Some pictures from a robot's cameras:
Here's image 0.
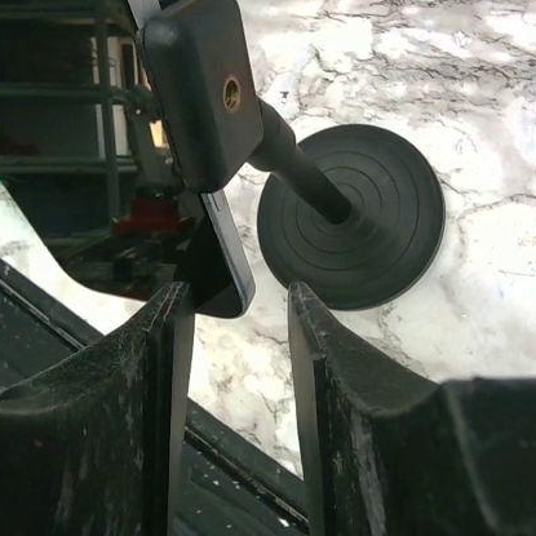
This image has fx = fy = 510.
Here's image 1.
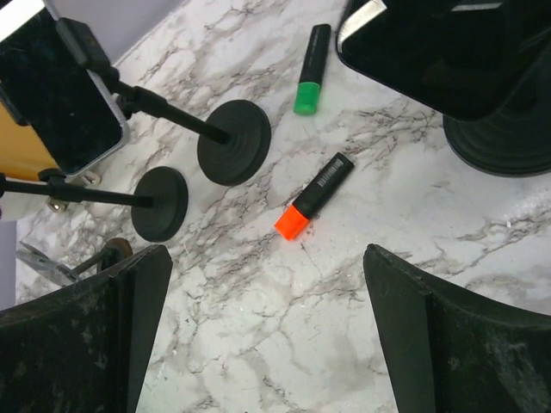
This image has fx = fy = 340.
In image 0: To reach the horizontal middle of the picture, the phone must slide right.
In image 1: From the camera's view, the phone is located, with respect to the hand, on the left.
